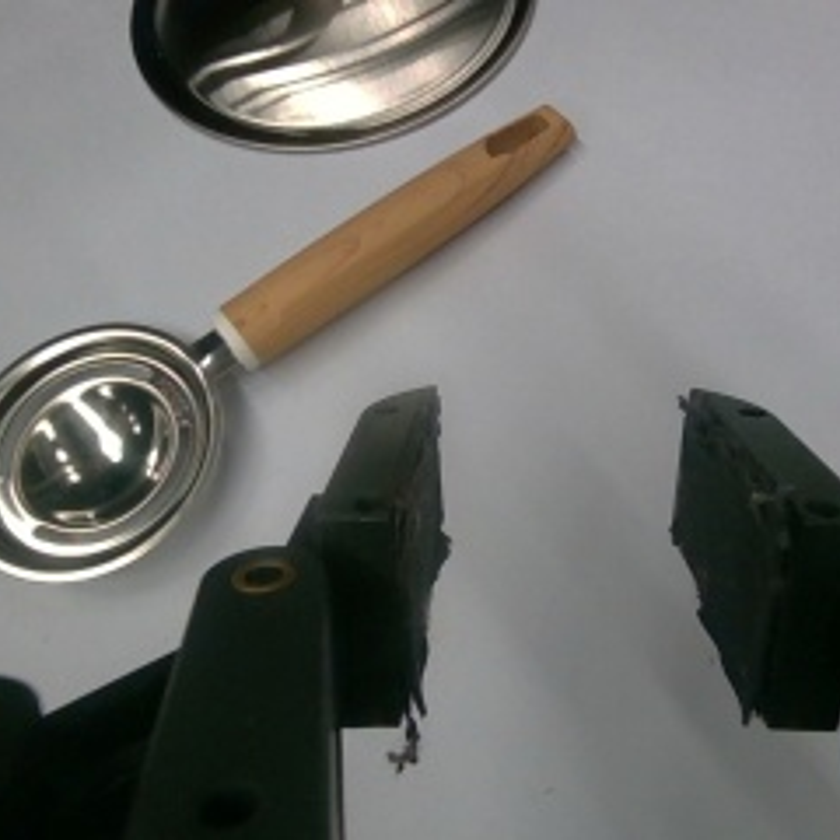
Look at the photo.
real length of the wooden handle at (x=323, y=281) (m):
0.12
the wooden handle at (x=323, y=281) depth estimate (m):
0.21
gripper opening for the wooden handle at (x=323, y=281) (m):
0.02
